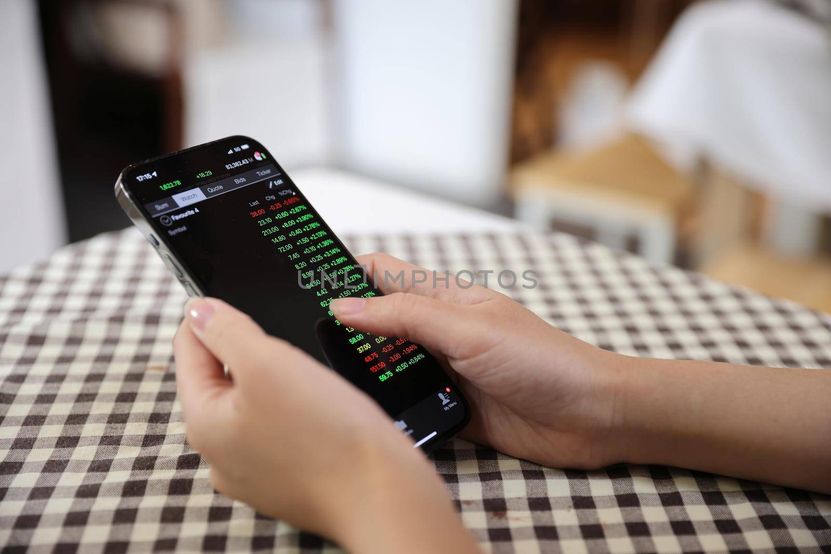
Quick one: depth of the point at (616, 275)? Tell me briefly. The point at (616, 275) is at a depth of 47.2 cm.
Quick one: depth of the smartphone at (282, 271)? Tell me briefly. The smartphone at (282, 271) is at a depth of 35.2 cm.
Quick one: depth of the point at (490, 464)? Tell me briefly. The point at (490, 464) is at a depth of 34.2 cm.
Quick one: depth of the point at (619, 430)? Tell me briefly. The point at (619, 430) is at a depth of 33.6 cm.
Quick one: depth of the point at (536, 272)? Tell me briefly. The point at (536, 272) is at a depth of 47.6 cm.
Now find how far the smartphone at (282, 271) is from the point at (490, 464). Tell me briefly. Taking depth into account, the point at (490, 464) and the smartphone at (282, 271) are 10.2 cm apart.
